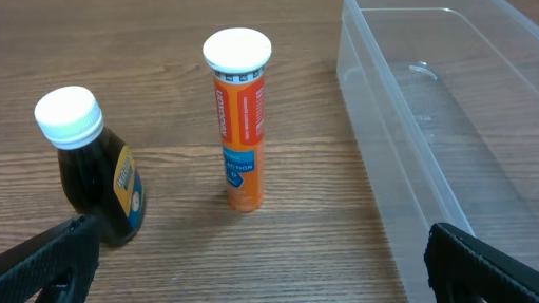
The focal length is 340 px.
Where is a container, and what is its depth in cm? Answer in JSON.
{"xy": [469, 95], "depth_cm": 33.1}
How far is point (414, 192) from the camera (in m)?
0.180
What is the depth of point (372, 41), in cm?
23.3
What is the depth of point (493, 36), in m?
0.293
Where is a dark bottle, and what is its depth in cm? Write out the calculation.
Pixel: (102, 185)
Edge pixels: (61, 178), (130, 151)
Apparent size = √((130 - 61)² + (178 - 151)²) = 74 px
Actual size ≈ 4.3 cm
Depth = focal length · actual size / apparent size = 340 · 4.3 / 74 = 19.8 cm
